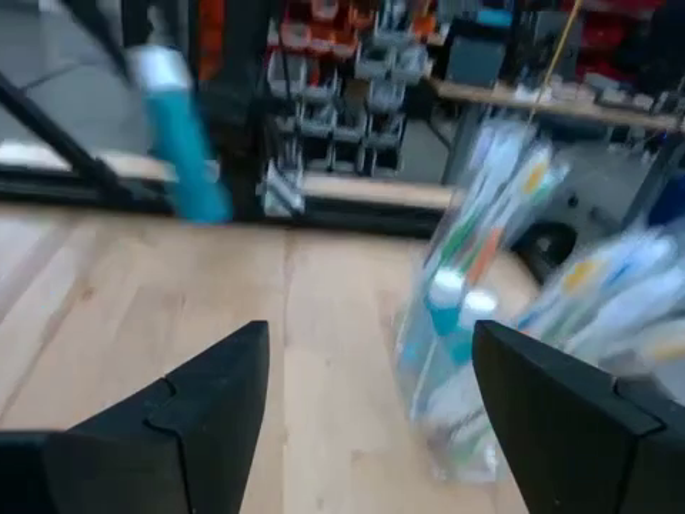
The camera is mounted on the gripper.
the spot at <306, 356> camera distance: 15.4 in
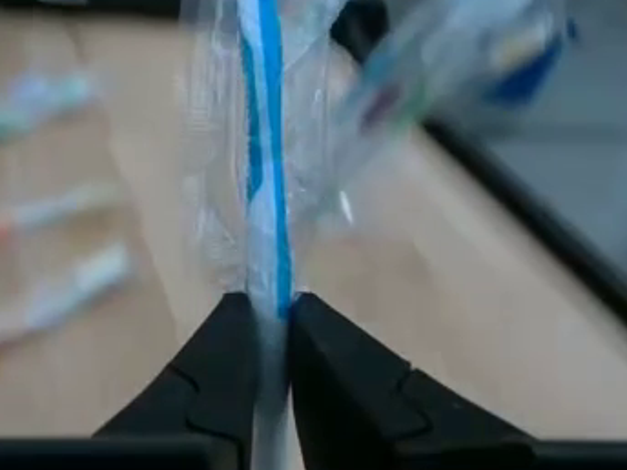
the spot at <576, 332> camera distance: 16.4 in
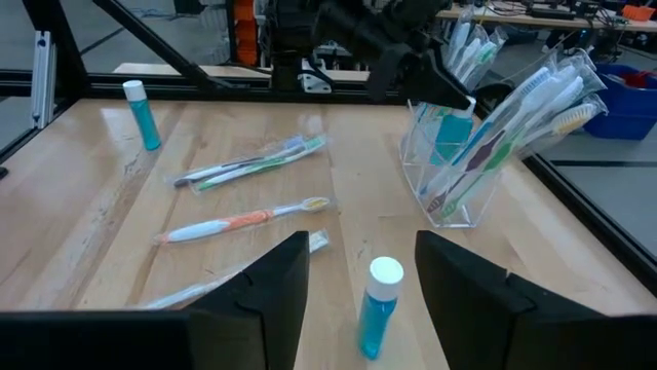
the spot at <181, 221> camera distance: 14.2 in
